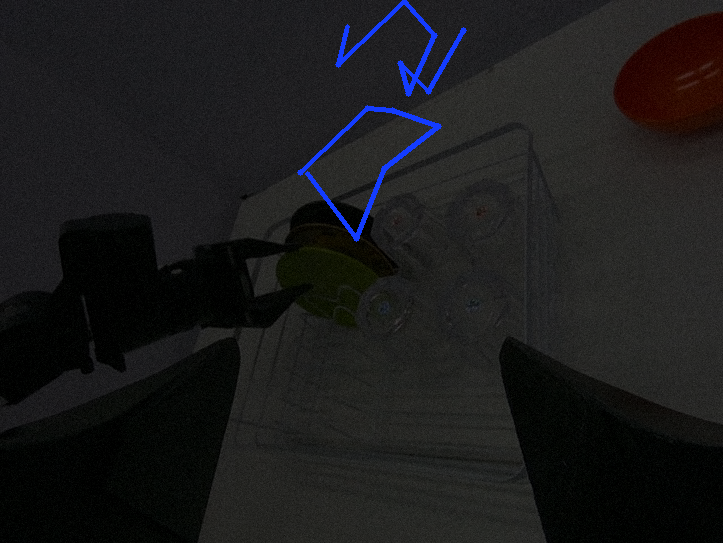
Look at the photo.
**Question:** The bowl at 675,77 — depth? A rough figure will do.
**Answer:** 16 inches

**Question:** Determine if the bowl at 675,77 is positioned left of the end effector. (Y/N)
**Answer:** N

